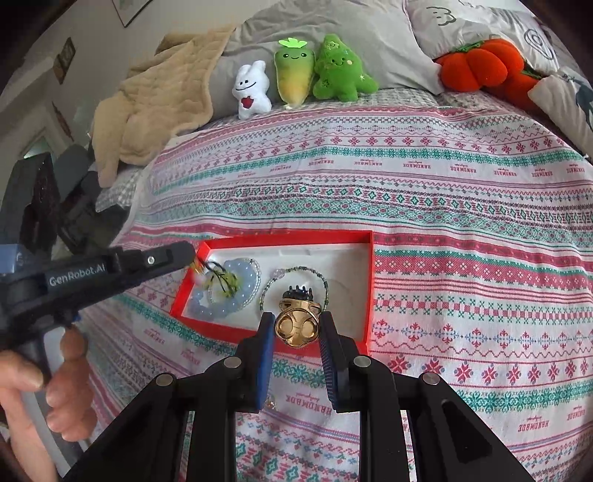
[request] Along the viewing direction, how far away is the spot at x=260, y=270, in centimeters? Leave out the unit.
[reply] 21
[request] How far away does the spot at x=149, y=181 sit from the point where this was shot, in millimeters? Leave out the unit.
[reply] 563
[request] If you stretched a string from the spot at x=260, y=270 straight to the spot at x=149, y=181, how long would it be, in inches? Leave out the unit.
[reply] 24
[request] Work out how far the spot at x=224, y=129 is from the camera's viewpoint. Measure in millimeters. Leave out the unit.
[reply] 452
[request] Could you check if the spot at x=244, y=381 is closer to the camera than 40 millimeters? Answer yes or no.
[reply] No
